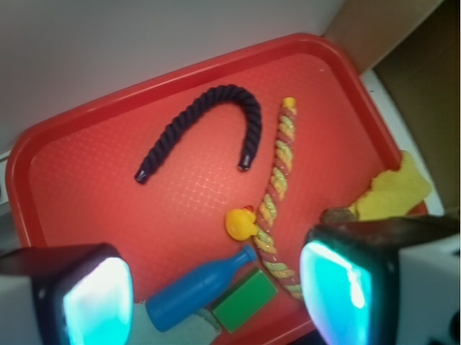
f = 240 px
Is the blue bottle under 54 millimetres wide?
yes
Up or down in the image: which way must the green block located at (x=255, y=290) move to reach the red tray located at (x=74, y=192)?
up
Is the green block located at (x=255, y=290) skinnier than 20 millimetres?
no
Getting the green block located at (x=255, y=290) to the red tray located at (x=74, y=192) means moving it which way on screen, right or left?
left
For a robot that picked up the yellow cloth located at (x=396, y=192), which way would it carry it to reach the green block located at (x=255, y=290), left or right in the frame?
left
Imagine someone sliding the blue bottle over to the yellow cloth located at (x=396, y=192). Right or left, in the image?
right
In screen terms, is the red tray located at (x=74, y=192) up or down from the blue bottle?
up
